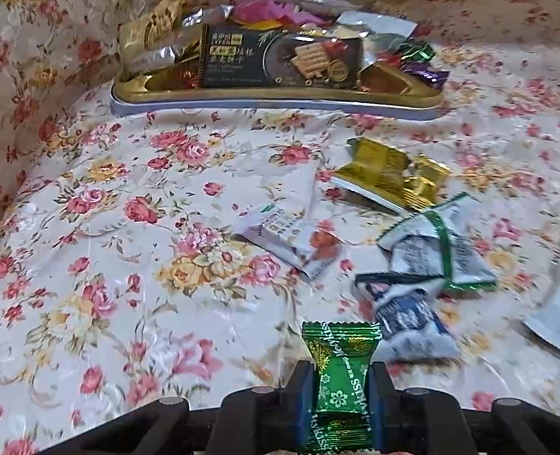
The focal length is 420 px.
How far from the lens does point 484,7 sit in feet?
1.386

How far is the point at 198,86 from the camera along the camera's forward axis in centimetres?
34.9

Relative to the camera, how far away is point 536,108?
16.15 inches

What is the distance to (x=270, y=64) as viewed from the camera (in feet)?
1.115

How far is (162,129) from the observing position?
1.154 feet

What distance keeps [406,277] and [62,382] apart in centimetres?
20.5

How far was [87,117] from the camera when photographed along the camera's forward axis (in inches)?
14.36

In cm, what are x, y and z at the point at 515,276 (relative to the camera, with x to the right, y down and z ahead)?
(16.0, 3.1, 25.3)

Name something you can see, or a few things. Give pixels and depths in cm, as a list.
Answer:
- floral cloth (86,255): 26.0 cm
- green-striped white packet (439,250): 23.5 cm
- gold wrapper (389,174): 28.3 cm
- green candy (343,384): 13.4 cm
- gold tray (279,101): 34.2 cm
- dark cracker pack (281,59): 33.9 cm

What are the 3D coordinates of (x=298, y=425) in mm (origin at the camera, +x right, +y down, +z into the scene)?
(3, 48, 94)

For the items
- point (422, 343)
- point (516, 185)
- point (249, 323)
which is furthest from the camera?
point (516, 185)

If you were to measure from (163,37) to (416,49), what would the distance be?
0.253 metres

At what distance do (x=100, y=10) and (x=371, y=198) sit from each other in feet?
1.112

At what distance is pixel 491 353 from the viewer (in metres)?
0.215

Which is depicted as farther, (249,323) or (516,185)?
(516,185)

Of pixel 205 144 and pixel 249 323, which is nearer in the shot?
pixel 249 323

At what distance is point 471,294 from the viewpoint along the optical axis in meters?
0.244

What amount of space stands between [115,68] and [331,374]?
16.00 inches
